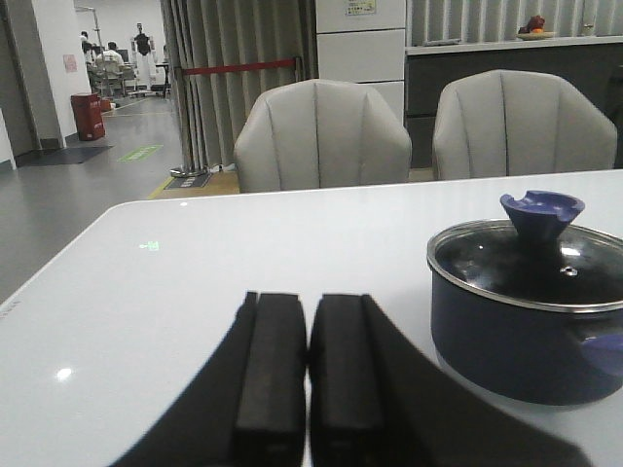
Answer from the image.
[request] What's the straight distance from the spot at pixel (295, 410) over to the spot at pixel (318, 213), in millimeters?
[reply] 702
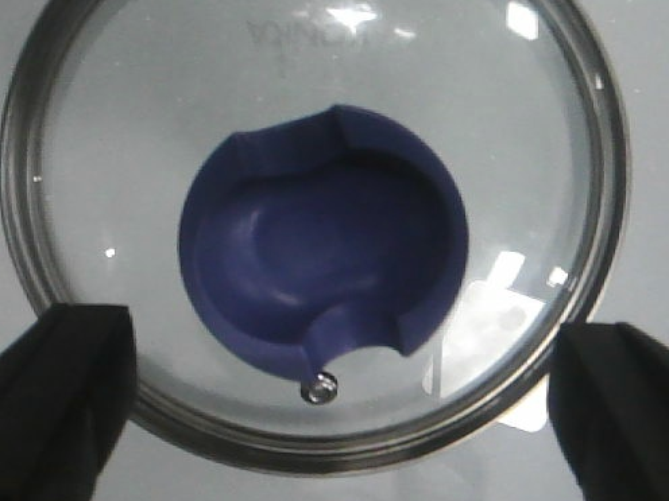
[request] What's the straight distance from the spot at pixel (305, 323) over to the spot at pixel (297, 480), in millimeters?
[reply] 96
